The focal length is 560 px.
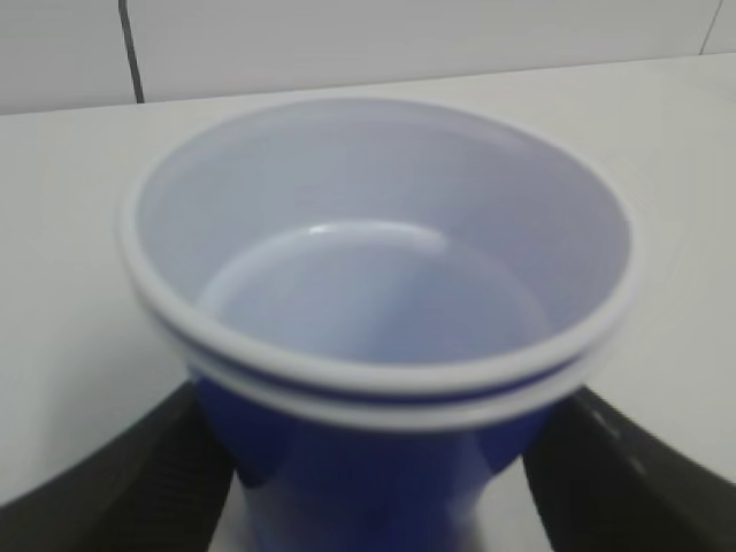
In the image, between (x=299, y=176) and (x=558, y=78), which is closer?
(x=299, y=176)

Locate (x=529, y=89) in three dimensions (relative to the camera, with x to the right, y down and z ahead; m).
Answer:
(0.101, -0.106, 0.357)

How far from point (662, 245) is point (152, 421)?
20.8 cm

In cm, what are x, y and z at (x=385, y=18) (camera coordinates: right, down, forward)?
(1.0, -14.0, 33.4)

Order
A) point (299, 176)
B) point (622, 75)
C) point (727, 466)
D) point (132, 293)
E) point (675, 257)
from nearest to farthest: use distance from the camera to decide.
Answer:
point (299, 176) < point (727, 466) < point (132, 293) < point (675, 257) < point (622, 75)

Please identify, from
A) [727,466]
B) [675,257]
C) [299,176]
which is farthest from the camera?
[675,257]

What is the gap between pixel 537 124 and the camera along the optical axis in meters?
0.316

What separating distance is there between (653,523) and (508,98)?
1.005 feet

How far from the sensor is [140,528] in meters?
0.076

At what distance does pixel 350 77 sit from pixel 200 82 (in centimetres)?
8.9

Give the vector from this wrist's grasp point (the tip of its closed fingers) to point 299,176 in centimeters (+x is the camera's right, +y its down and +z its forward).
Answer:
(-1.8, -5.0, 0.6)

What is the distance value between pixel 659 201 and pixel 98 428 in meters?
0.240

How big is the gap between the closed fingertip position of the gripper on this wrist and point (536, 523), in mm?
51

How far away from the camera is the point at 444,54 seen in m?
0.362

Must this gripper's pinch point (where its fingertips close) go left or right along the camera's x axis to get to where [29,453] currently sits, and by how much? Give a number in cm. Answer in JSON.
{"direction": "left", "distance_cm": 8.6}

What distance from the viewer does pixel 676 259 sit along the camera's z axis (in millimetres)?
223

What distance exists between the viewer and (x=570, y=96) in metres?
0.353

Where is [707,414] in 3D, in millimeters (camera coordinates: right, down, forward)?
(97, 45, 163)

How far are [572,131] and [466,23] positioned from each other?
10.1 centimetres

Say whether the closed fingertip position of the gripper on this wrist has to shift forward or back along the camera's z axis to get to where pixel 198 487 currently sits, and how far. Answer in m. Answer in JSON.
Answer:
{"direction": "back", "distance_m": 0.022}

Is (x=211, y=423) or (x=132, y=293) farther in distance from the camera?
(x=132, y=293)

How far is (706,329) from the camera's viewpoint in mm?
192

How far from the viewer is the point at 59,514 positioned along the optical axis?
68 millimetres

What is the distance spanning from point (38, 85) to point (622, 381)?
29.6cm

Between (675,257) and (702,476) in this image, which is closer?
(702,476)

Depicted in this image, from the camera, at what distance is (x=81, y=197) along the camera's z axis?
0.760 feet

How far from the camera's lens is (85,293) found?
18.8 centimetres
